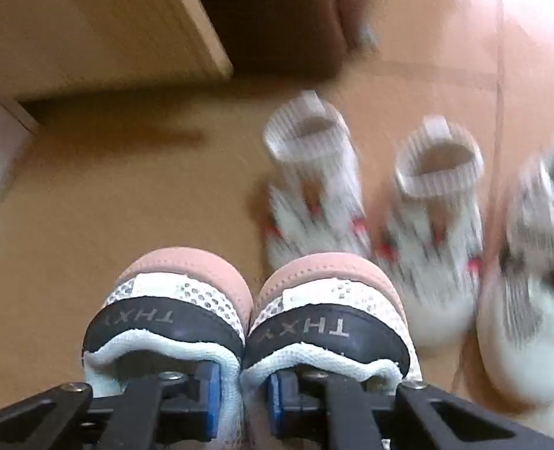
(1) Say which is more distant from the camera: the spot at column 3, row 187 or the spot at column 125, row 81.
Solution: The spot at column 3, row 187.
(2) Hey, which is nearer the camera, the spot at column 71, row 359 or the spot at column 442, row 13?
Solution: The spot at column 71, row 359.
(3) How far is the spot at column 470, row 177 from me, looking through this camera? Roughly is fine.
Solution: 0.23 metres.
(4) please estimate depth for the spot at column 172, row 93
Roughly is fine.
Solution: 0.43 metres.
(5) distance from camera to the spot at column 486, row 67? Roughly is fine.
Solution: 0.34 metres.
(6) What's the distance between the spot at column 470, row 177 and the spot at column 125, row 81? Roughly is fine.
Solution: 0.26 metres.
